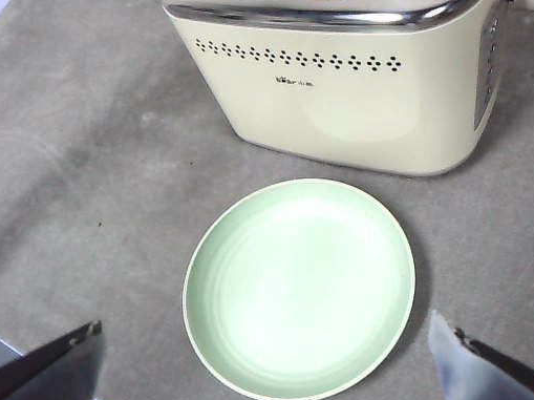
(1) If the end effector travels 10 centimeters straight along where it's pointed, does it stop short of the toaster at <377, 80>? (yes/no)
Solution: yes
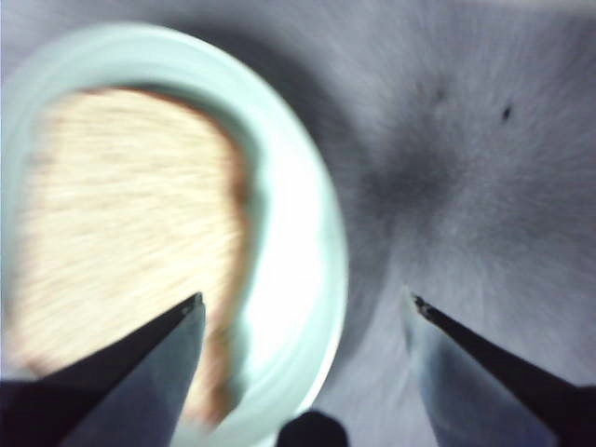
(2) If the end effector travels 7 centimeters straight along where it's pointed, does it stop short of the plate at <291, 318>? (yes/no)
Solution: no
